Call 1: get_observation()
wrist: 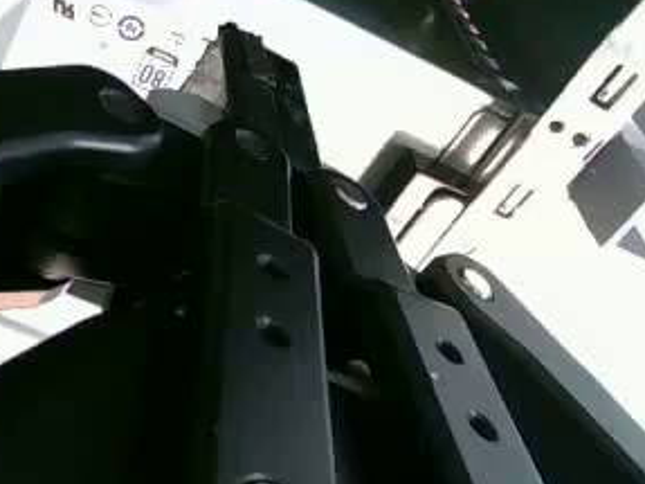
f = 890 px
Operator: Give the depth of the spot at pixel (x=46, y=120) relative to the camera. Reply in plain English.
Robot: From the lens, the spot at pixel (x=46, y=120) is about 10.0 cm away.
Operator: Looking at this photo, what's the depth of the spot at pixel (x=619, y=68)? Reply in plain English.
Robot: In camera coordinates, the spot at pixel (x=619, y=68) has a depth of 21.5 cm.
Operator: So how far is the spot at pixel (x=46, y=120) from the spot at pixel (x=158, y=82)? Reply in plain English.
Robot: The spot at pixel (x=46, y=120) and the spot at pixel (x=158, y=82) are 12.4 cm apart.
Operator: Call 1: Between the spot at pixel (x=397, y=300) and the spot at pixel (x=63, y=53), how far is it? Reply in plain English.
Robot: A straight line from the spot at pixel (x=63, y=53) to the spot at pixel (x=397, y=300) would be 14.0 cm long.
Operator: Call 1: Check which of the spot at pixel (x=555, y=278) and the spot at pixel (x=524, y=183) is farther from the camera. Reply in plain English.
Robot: Between the spot at pixel (x=555, y=278) and the spot at pixel (x=524, y=183), the more distant from the lens is the spot at pixel (x=555, y=278).
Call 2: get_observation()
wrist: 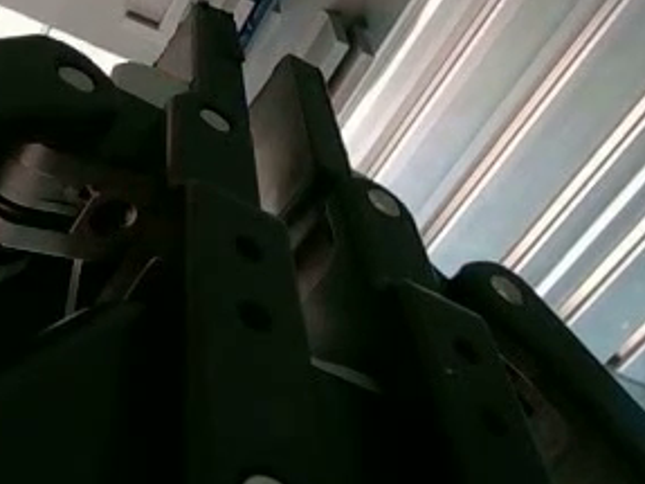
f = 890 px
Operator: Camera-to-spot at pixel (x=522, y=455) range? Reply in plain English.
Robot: The spot at pixel (x=522, y=455) is at a depth of 9.1 cm.
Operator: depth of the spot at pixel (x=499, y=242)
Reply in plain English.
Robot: From the viewpoint of this photo, the spot at pixel (x=499, y=242) is 39.6 cm away.
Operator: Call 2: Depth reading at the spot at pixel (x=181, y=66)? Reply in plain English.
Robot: Along the camera's viewing axis, the spot at pixel (x=181, y=66) is 13.9 cm out.
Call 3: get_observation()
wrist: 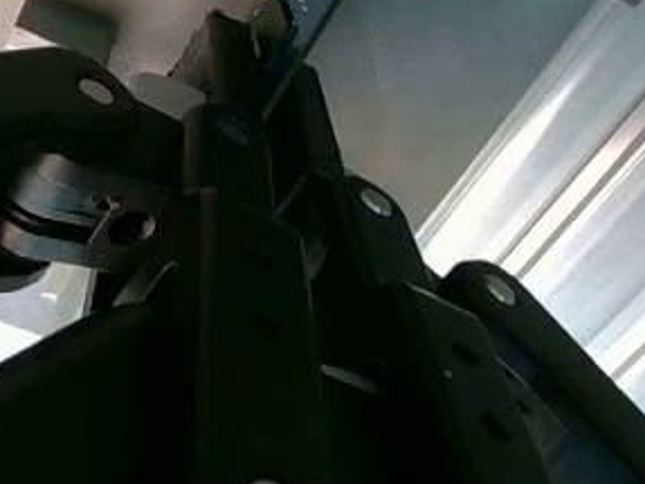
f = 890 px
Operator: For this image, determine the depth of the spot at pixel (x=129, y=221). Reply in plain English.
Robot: The camera sees the spot at pixel (x=129, y=221) at a depth of 11.8 cm.
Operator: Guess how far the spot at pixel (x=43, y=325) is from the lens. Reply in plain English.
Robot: Seen from the camera, the spot at pixel (x=43, y=325) lies at a depth of 19.3 cm.
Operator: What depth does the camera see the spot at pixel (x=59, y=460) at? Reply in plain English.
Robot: Seen from the camera, the spot at pixel (x=59, y=460) lies at a depth of 7.0 cm.
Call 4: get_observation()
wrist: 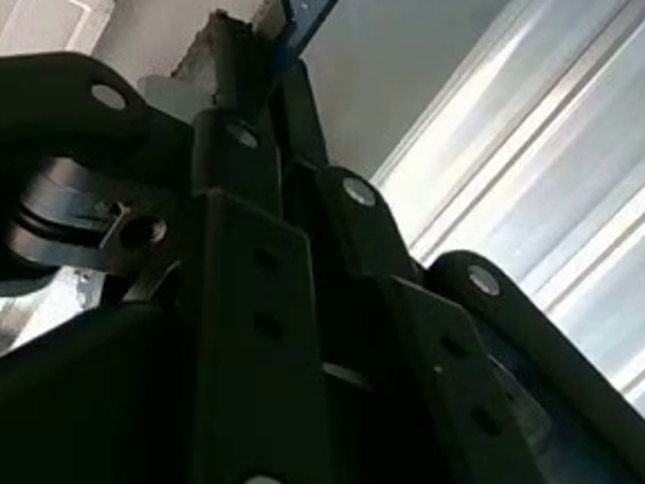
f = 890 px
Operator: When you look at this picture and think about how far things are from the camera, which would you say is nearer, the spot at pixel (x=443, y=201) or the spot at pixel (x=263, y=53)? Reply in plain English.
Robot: Of the spot at pixel (x=263, y=53) and the spot at pixel (x=443, y=201), the one nearer the lens is the spot at pixel (x=263, y=53).
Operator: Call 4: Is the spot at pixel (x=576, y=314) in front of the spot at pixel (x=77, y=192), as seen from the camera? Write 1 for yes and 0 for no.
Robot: 0
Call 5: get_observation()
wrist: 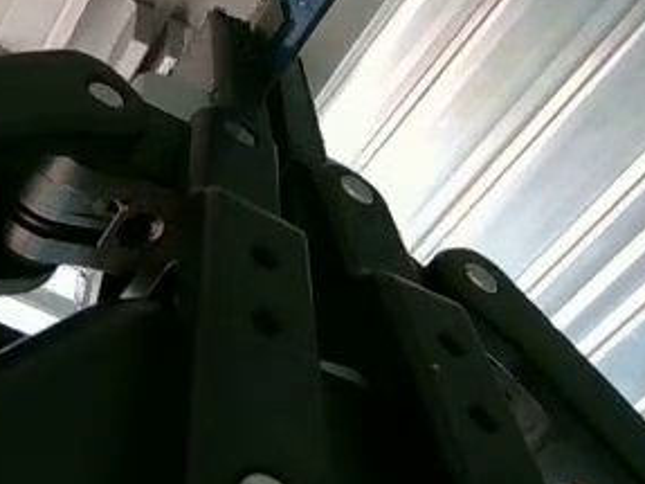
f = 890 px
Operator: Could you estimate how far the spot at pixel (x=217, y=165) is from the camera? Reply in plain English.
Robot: The spot at pixel (x=217, y=165) has a depth from the camera of 11.4 cm.
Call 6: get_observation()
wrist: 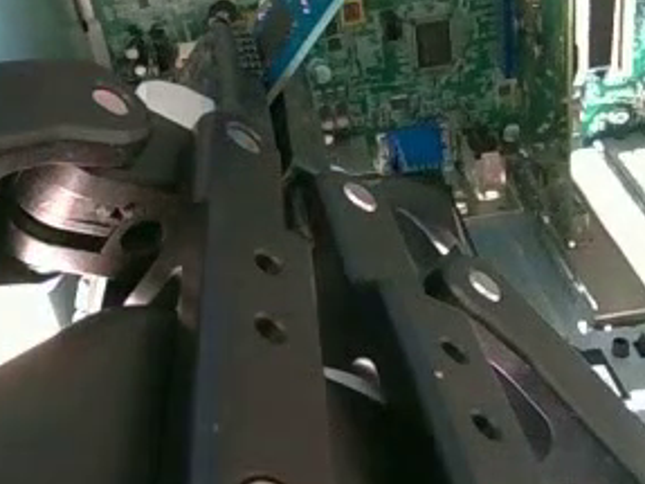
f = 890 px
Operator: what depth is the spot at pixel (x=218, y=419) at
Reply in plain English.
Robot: The distance from the camera to the spot at pixel (x=218, y=419) is 7.4 cm.
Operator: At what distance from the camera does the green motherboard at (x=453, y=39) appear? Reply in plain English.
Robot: In this image, the depth of the green motherboard at (x=453, y=39) is roughly 37.1 cm.
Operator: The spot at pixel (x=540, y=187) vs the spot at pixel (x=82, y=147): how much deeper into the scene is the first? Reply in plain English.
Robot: Subtracting the depth of the spot at pixel (x=82, y=147) from that of the spot at pixel (x=540, y=187) gives 26.2 cm.
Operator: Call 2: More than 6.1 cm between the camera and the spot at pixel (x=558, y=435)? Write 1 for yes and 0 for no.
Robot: 1
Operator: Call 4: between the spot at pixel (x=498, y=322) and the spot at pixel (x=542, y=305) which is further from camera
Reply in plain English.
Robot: Comparing how far the spot at pixel (x=498, y=322) and the spot at pixel (x=542, y=305) are from the camera, the farther is the spot at pixel (x=542, y=305).
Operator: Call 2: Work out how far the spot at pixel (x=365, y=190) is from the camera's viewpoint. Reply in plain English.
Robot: The spot at pixel (x=365, y=190) is at a depth of 13.4 cm.
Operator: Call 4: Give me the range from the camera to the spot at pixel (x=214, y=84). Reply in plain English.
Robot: The spot at pixel (x=214, y=84) lies at roughly 14.5 cm from the camera.
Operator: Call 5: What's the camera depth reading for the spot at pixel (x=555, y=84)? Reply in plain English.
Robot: The estimated depth of the spot at pixel (x=555, y=84) from the camera is 27.3 cm.
